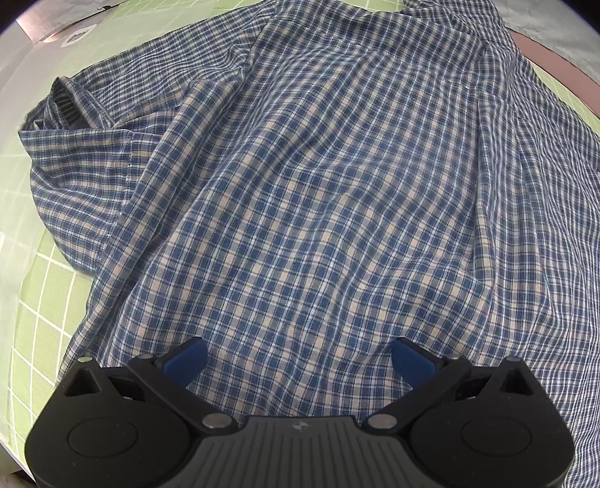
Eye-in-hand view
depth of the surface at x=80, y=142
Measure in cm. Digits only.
16.3
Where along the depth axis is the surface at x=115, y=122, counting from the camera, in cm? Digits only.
18.4
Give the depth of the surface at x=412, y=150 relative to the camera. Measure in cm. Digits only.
17.8
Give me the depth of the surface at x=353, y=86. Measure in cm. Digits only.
18.4
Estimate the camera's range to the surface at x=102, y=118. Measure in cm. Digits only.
18.7
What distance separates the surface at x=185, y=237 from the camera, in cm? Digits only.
15.0
